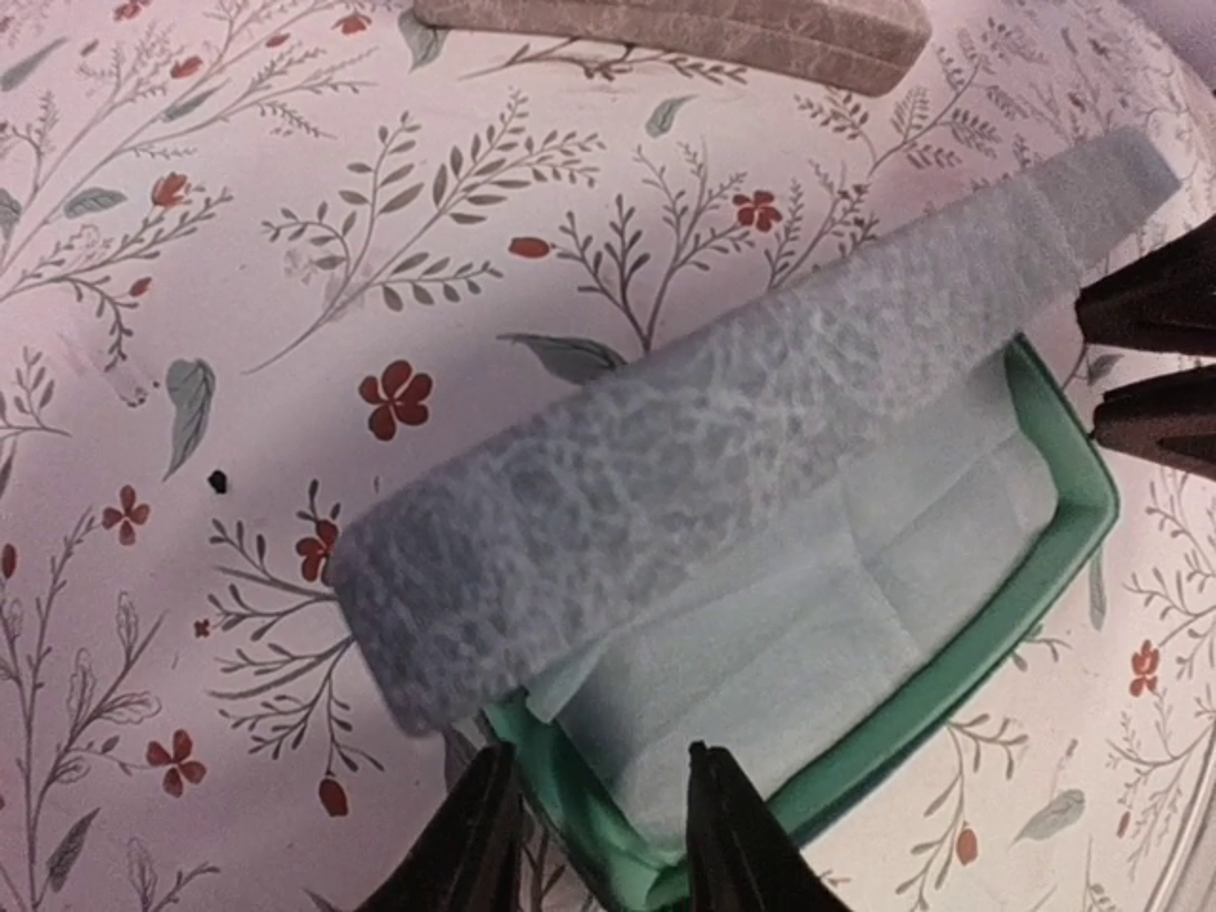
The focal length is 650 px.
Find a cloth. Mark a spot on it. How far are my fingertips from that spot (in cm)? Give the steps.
Where the fingertips would meet: at (604, 774), depth ≈ 9.4 cm
Cloth: at (534, 542), depth ≈ 4.4 cm
Forward = object depth - fingertip depth = 4.4 - 9.4 = -5.0 cm
Right of the fingertips ≈ -0.5 cm
Down from the fingertips ≈ -4.5 cm
Distance = sqrt(forward^2 + right^2 + down^2) = sqrt((-5.0)^2 + (-0.5)^2 + (-4.5)^2) = 6.7 cm
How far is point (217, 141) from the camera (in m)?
0.14
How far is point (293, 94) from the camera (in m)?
0.15
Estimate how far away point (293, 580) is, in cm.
11.9
